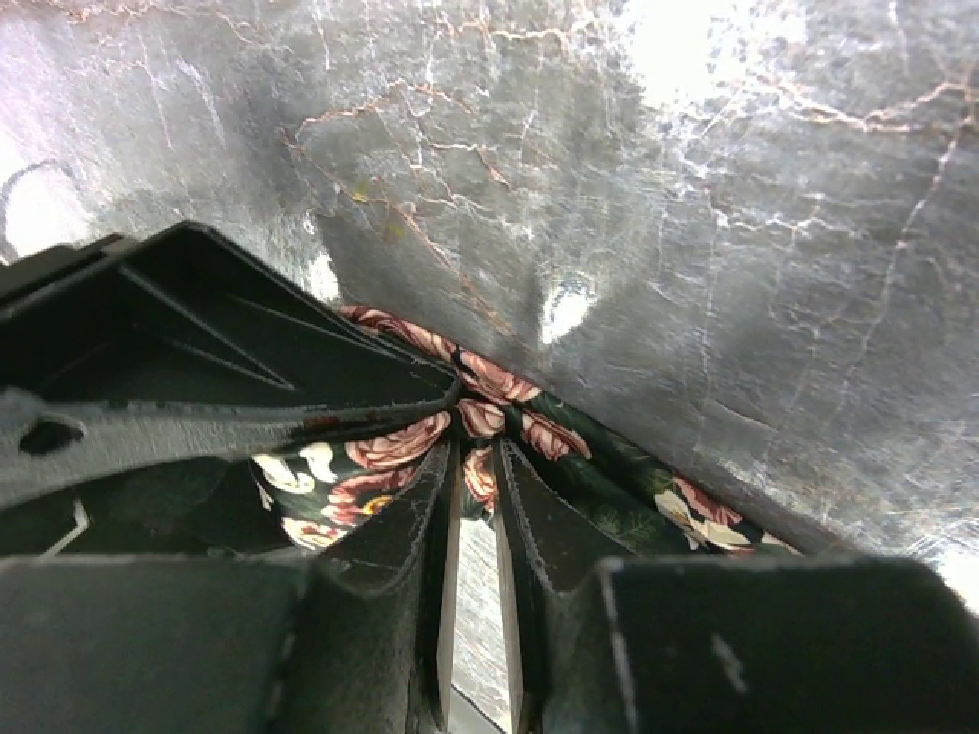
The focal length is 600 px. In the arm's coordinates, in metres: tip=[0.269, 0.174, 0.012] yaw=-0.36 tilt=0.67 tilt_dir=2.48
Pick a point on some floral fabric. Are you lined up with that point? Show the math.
Floral fabric: pixel (325, 488)
Spot straight below the gripper: (478, 451)
Gap right in the image ≈ -0.020 m
Gap up in the image ≈ 0.003 m
Image right, in the arm's axes = (cos(yaw), sin(yaw)) = (cos(-0.36), sin(-0.36)) = (0.936, -0.352)
Image up, in the arm's axes = (-sin(yaw), cos(yaw)) = (0.352, 0.936)
Move = gap right × image right + gap up × image up = -0.020 × (0.936, -0.352) + 0.003 × (0.352, 0.936) = (-0.018, 0.010) m
New position = tip + move = (0.269, 0.174) + (-0.018, 0.010) = (0.251, 0.184) m
Distance to move = √((-0.018)² + 0.010²) = 0.021 m
Lined up (within 0.02 m)? 0.021 ≥ 0.02, so no
